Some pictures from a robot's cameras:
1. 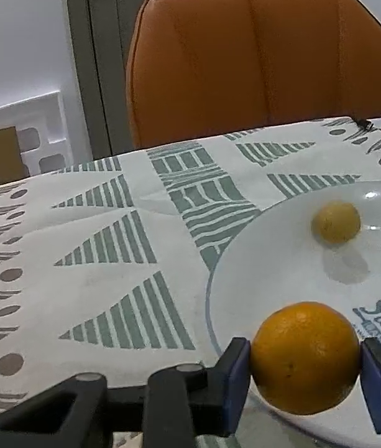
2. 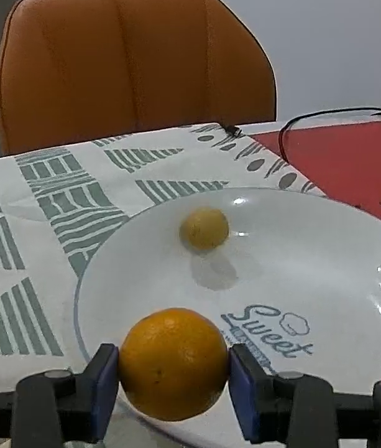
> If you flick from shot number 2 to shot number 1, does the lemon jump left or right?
right
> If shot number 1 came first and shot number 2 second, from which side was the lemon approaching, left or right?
right
